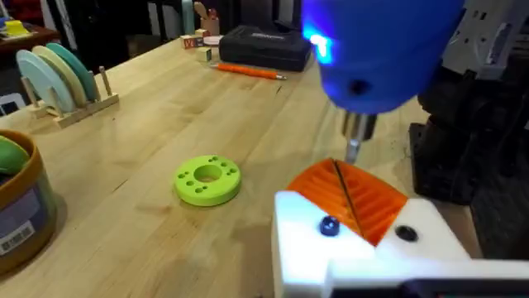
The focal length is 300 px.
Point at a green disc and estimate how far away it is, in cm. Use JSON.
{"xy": [207, 180], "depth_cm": 41.6}
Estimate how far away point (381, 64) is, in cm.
8.3
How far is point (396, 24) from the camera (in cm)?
7.6
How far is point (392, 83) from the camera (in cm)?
8.7
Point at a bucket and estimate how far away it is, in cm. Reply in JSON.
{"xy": [21, 208], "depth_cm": 27.8}
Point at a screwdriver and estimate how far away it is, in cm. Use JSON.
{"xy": [372, 50], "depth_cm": 8.1}
